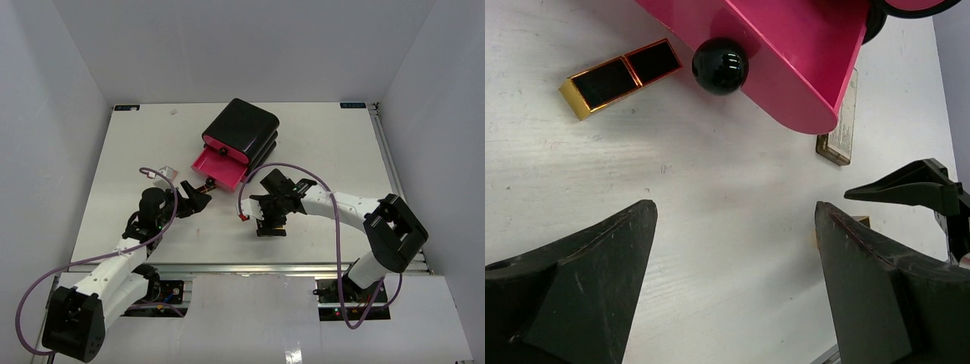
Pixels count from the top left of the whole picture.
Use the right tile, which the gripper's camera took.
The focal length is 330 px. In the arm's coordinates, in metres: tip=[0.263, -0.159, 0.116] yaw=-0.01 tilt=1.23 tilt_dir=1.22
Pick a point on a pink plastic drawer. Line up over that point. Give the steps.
Pink plastic drawer: pixel (769, 26)
Going straight down, the gripper lands at: (638, 219)
Gap right in the picture ≈ 0.052 m
Gap up in the picture ≈ 0.133 m
Picture right, in the arm's axes = (cos(yaw), sin(yaw)) = (cos(-0.01), sin(-0.01)) = (1.000, -0.010)
Picture up, in the arm's axes = (-sin(yaw), cos(yaw)) = (0.010, 1.000)
Move = gap right * picture right + gap up * picture up = 0.052 * (1.000, -0.010) + 0.133 * (0.010, 1.000) = (0.053, 0.132) m
Target = tip + move = (0.263, -0.159) + (0.053, 0.132) = (0.316, -0.027) m
Length of the move = sqrt(0.053^2 + 0.132^2) = 0.142 m
Lined up before the move (within 0.02 m)? 0.142 >= 0.02, so no
